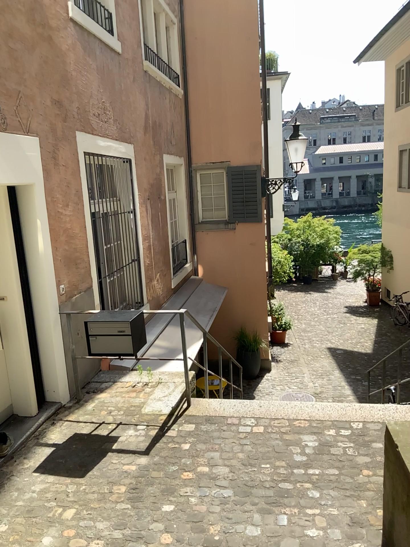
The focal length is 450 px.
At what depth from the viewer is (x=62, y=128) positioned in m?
4.32

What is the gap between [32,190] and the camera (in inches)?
146

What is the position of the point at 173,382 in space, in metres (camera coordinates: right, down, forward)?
(-0.33, 1.11, 4.58)

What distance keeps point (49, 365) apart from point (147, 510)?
1.90m

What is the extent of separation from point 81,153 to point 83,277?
1290 mm

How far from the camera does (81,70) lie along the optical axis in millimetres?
4688

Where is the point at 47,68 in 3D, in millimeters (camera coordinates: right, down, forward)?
(-1433, -1835, 4098)

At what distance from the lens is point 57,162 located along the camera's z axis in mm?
4266

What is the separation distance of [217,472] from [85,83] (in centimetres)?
397

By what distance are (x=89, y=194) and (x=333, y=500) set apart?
3.70 m

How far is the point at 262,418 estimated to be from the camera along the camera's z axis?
12.5 ft

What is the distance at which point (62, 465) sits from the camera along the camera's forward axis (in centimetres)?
330

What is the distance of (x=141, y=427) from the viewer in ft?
12.3

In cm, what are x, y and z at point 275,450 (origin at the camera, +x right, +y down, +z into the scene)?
(51, 131, 333)

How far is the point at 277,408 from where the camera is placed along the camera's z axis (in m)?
3.95

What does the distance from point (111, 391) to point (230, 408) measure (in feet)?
4.01

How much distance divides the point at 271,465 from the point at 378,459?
0.75 metres

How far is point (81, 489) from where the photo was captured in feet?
9.93
